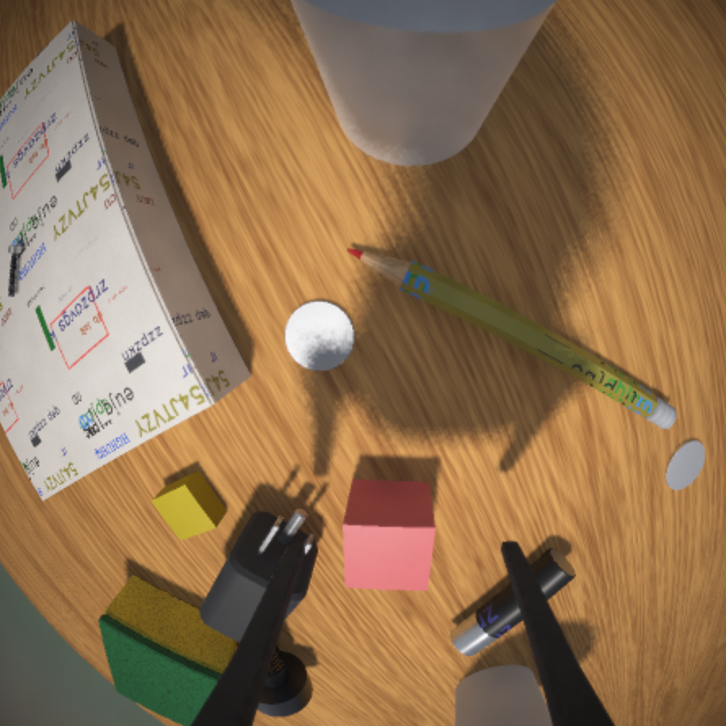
the block at (190,506) left-right relation to gripper ... Left.
gripper move toward the battery ... Right: 4.7 cm, down: 5.2 cm, forward: 1.8 cm.
lateral correction for the coin at (320,335) ... Left.
Image up/down needed from the gripper axis for the bolt at (286,686) ... Down.
range to the bolt at (286,686) ... 15.2 cm.
the plug lateral offset from the jaws ... Left: 4.9 cm.
